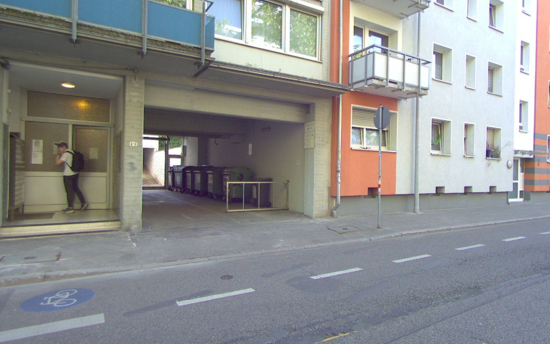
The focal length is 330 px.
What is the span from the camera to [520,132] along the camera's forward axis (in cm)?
1617

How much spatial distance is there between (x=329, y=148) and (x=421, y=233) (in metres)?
3.55

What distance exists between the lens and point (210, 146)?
60.8 ft

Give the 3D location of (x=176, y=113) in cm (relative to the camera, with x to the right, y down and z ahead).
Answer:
(-386, -223, 1308)

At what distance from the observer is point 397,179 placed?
11.7 metres

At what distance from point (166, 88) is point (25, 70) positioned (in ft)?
9.50

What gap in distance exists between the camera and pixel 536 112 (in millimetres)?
16848

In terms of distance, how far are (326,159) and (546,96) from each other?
1590 centimetres

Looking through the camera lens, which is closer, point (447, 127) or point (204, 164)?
point (447, 127)

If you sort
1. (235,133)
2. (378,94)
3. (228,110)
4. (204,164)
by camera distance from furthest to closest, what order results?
(204,164) > (235,133) > (378,94) > (228,110)

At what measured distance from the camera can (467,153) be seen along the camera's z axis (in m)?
13.7

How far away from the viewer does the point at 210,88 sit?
867 cm

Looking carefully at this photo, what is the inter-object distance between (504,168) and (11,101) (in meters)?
18.7

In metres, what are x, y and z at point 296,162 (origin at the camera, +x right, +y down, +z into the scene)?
(0.73, -0.30, 11.09)

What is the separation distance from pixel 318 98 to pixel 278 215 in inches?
142

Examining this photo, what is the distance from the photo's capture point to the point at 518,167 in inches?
668

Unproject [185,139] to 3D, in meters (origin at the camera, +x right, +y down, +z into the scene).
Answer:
(-5.69, -1.98, 21.12)

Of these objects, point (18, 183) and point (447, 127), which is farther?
point (447, 127)

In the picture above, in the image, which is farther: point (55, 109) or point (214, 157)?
point (214, 157)

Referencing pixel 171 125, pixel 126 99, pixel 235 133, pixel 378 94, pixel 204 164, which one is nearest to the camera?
pixel 126 99

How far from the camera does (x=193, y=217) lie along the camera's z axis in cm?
899

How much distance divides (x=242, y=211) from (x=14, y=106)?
21.3ft

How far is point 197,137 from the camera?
19.1 meters
